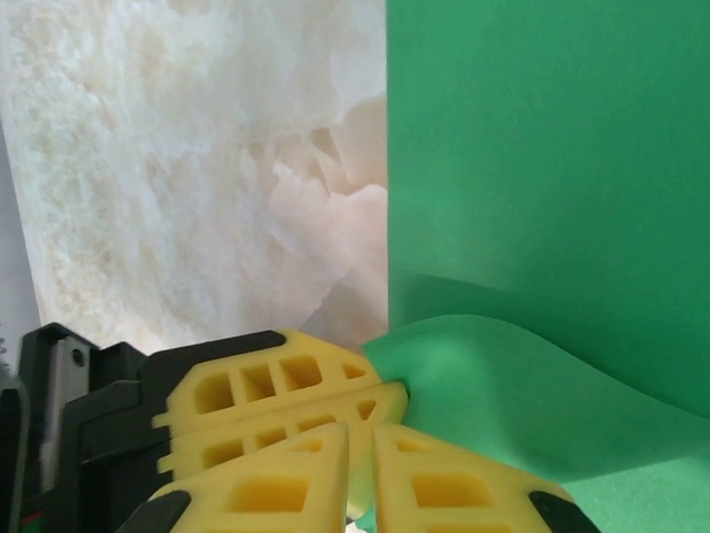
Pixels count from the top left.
Operator: Where along the depth axis is the spot at pixel [293, 136], counting from the camera?
Robot: About 150 millimetres.
Operator: Where along the depth axis is the spot at pixel [93, 116], counting from the camera?
Robot: About 276 millimetres.
Operator: Where along the depth axis is the spot at pixel [573, 126], counting from the camera?
Robot: About 90 millimetres.
